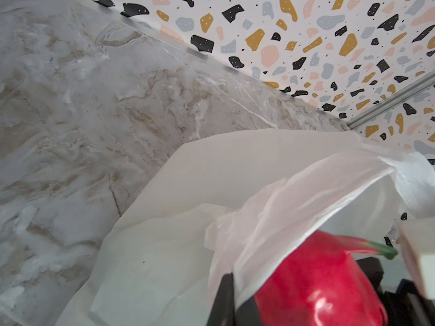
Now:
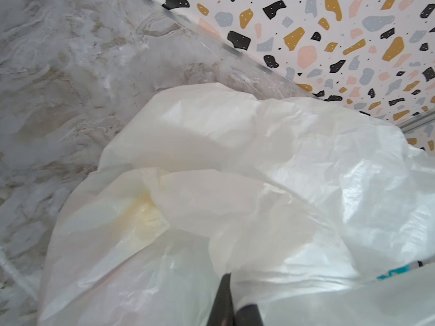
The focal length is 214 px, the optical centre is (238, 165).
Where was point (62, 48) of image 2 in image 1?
[17, 66]
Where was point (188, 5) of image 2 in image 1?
[147, 12]
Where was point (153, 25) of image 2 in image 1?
[112, 35]
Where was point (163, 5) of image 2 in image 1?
[121, 13]
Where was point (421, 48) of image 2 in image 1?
[372, 42]
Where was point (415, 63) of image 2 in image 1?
[369, 57]
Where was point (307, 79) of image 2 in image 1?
[273, 77]
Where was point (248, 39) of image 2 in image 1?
[211, 42]
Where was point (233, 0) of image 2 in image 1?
[191, 6]
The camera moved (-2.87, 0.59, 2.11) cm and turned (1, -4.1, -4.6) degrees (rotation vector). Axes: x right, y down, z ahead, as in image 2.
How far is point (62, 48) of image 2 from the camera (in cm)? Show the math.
Same point in image 1: (17, 66)
Lens distortion: small, but non-square pixels can throw off triangulation
Depth ≈ 29.4 cm
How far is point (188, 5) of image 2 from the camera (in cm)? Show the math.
Same point in image 1: (147, 12)
Lens distortion: small, but non-square pixels can throw off triangulation
Depth ≈ 44.1 cm
